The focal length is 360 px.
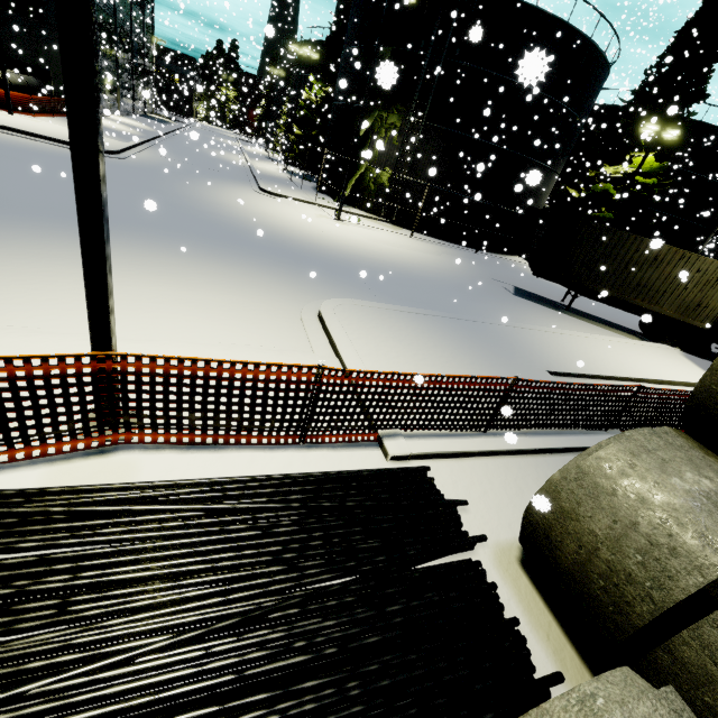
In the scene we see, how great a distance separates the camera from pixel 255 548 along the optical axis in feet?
10.8

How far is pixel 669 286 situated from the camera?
1423 centimetres

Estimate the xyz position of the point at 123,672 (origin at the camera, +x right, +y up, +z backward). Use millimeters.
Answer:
(-1508, -2011, -2303)

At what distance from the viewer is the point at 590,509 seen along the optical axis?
313cm

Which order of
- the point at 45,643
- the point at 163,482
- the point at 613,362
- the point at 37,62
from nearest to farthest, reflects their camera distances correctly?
the point at 45,643 < the point at 163,482 < the point at 613,362 < the point at 37,62

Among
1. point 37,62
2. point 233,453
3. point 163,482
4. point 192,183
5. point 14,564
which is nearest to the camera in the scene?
point 14,564

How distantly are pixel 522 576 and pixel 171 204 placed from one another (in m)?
15.5

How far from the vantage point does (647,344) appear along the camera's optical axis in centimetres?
1395

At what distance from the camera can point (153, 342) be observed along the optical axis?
578 cm

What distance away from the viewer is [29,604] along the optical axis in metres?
2.52

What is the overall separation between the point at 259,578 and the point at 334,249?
43.1 ft

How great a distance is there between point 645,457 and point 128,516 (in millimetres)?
4622

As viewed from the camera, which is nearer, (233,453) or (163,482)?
(163,482)

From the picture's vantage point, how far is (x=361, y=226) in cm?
2055

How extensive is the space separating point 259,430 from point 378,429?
164cm

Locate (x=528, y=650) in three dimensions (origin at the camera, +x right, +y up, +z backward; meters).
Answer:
(1.46, -2.50, -3.08)

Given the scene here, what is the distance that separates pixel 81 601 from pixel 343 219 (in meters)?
20.8

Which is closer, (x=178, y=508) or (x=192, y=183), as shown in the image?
(x=178, y=508)

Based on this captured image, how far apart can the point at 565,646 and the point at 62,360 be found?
5325 millimetres

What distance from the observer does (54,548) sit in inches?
111

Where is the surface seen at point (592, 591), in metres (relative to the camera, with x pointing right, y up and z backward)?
(1.95, -1.94, -2.99)

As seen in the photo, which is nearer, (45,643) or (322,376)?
(45,643)

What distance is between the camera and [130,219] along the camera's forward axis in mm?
10906
